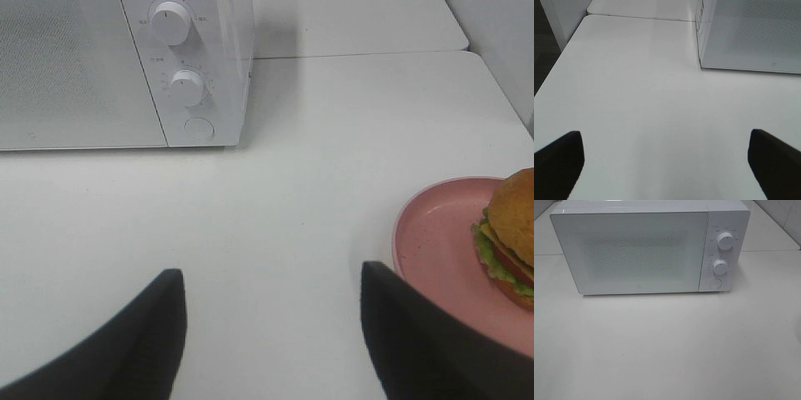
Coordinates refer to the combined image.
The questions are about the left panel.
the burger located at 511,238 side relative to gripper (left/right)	Right
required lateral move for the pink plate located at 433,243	Right
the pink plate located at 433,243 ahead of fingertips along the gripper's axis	265 mm
